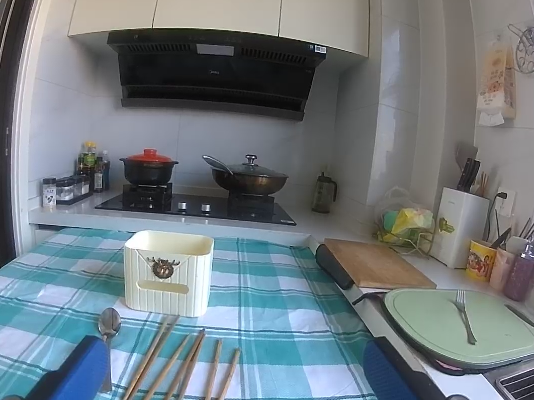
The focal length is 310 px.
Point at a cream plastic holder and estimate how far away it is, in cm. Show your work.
Pixel: (168, 269)
Opposite edges: (124, 269), (210, 277)
Apparent size = sqrt((210 - 124)**2 + (277 - 269)**2) = 86 px
True size ~ 16.2 cm
Distance from the camera = focal length * true size / apparent size = 310 * 16.2 / 86 = 58.4 cm
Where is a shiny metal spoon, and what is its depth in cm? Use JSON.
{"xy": [109, 323], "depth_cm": 49.0}
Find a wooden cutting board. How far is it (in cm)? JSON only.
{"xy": [371, 264], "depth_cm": 72.6}
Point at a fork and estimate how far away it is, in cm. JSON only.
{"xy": [461, 293], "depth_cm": 55.5}
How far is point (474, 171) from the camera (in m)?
0.746
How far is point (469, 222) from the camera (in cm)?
77.6
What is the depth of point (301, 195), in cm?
156.8
